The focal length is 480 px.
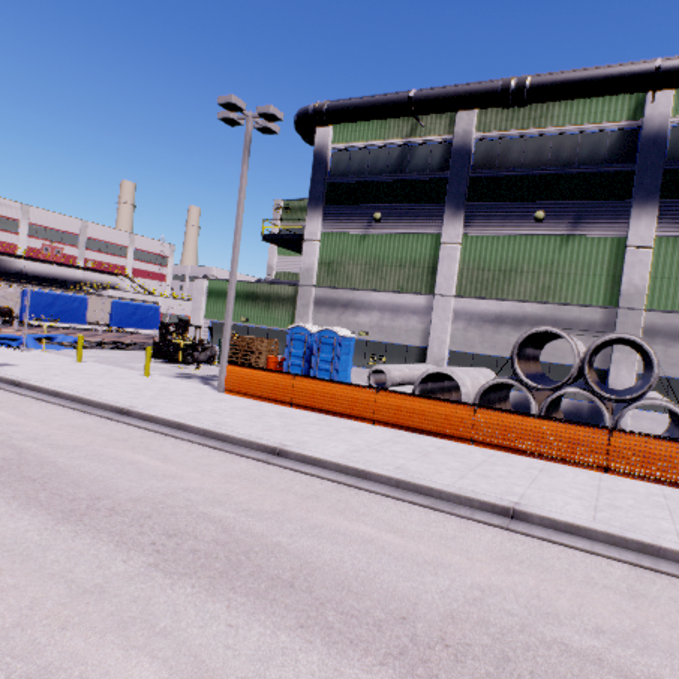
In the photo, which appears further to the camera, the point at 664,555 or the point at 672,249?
the point at 672,249

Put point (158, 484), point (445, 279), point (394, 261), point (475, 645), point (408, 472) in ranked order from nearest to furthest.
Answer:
point (475, 645) < point (158, 484) < point (408, 472) < point (445, 279) < point (394, 261)

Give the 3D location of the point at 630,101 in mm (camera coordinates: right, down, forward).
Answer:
(12024, -9829, 19026)

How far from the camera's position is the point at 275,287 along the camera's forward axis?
2814cm

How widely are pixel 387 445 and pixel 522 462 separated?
331cm

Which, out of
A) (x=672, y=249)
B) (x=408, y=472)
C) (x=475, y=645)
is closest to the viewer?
(x=475, y=645)

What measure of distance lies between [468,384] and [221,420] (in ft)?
28.3

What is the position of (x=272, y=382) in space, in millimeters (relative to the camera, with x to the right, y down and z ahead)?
(-2171, 1455, 16158)

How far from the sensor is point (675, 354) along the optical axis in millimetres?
17700

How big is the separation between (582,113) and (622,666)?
21696mm

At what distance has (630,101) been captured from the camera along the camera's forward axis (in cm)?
1903

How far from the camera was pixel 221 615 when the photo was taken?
4739 mm

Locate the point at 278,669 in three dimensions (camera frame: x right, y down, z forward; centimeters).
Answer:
(-50, 278, 403)

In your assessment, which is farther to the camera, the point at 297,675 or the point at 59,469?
the point at 59,469

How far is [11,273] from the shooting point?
6837 cm

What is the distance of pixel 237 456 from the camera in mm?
10422

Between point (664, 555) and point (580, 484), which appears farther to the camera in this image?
point (580, 484)

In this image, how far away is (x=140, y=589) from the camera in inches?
201

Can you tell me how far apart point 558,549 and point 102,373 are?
17344 mm

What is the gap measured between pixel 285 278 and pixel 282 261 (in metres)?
1.71

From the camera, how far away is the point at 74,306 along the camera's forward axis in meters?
33.4

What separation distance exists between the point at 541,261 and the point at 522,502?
15.0 metres

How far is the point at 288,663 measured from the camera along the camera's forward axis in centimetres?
411
